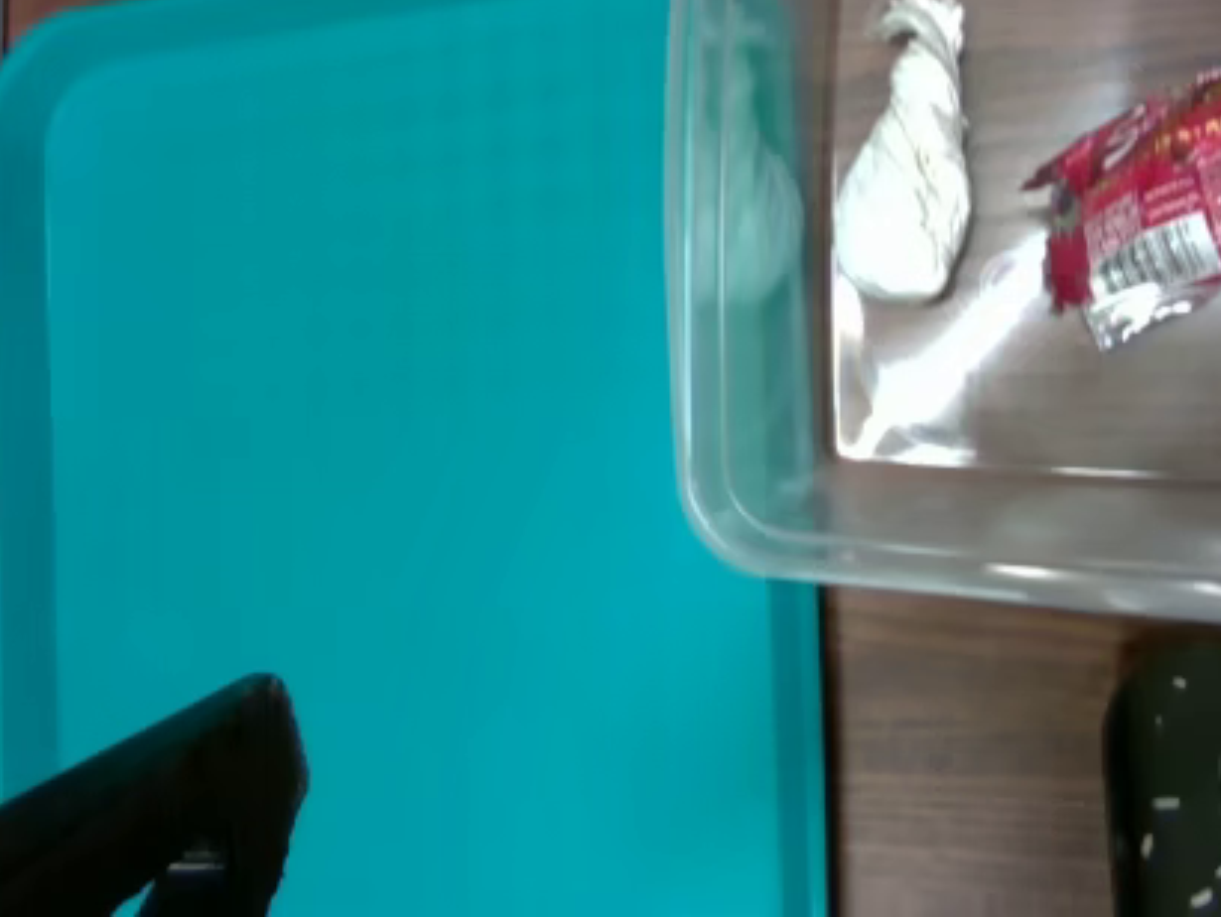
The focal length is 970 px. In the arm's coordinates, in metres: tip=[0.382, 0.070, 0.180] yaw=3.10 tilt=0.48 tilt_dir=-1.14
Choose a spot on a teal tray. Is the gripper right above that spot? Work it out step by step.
Teal tray: pixel (326, 200)
Where the gripper would land: (873, 557)
Error right in the image ~ -0.198 m
Error up in the image ~ 0.094 m
Image right, in the arm's axes = (cos(yaw), sin(yaw)) = (cos(3.10), sin(3.10)) = (-0.999, 0.042)
Image up, in the arm's axes = (-sin(yaw), cos(yaw)) = (-0.042, -0.999)
Move = error right * image right + error up * image up = -0.198 * (-0.999, 0.042) + 0.094 * (-0.042, -0.999) = (0.194, -0.102) m
New position = tip + move = (0.382, 0.070) + (0.194, -0.102) = (0.576, -0.032) m
Distance to move = sqrt(0.194**2 + (-0.102)**2) = 0.219 m
Lined up (within 0.02 m)? 0.219 >= 0.02, so no
